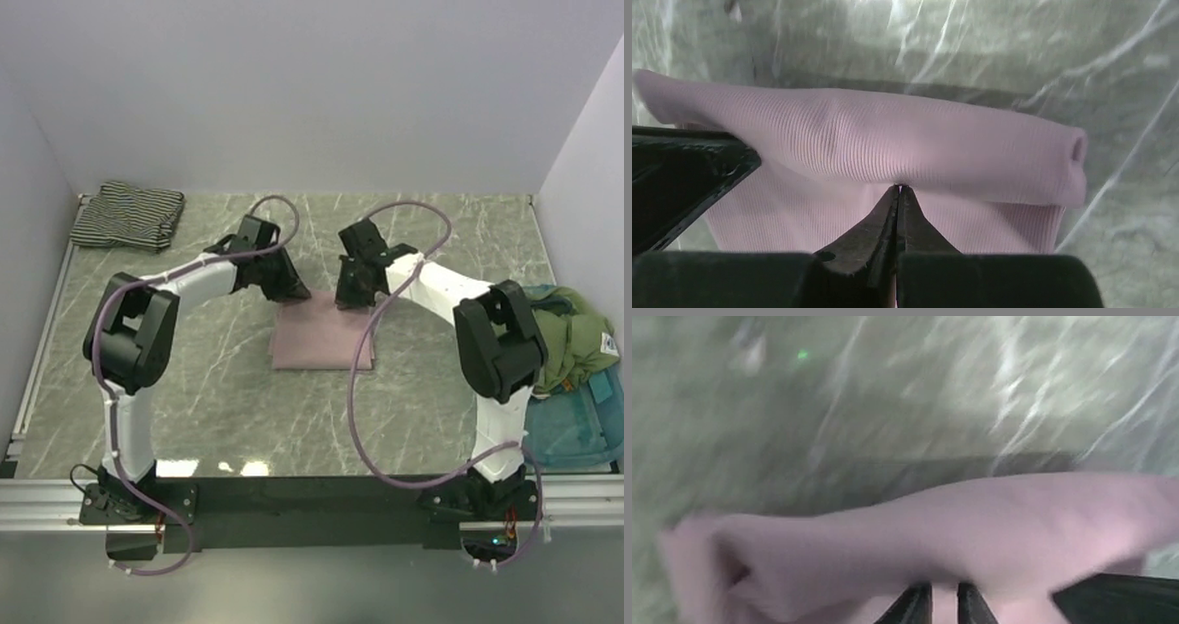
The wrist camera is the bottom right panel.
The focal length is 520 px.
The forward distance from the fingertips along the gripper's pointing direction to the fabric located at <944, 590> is 1.8 cm.
